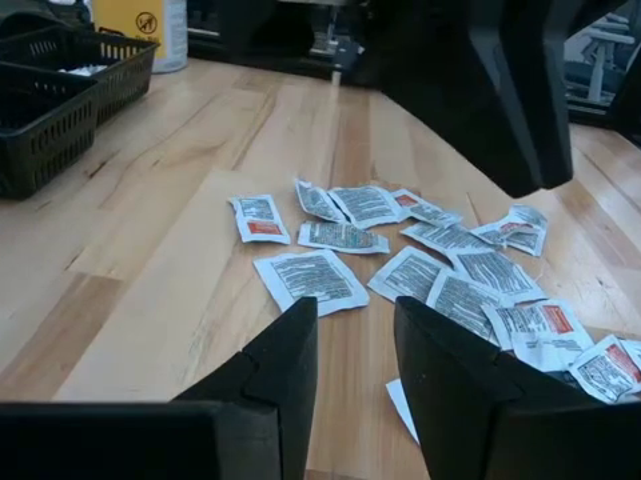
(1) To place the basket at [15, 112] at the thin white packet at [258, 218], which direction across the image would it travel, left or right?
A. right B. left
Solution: A. right
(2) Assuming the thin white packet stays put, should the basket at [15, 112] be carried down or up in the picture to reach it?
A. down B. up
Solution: A. down
